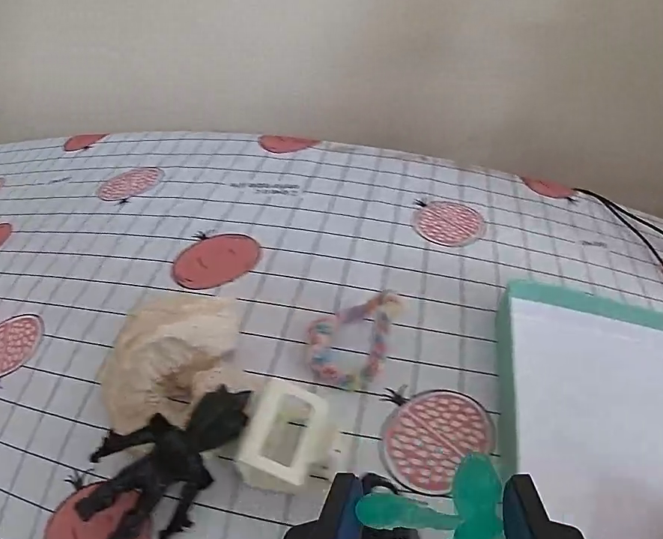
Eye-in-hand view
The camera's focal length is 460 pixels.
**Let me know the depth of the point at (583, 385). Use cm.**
26.2 centimeters

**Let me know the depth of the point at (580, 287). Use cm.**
34.3 centimeters

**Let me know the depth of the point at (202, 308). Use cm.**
25.3 centimeters

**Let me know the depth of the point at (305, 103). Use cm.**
54.0 centimeters

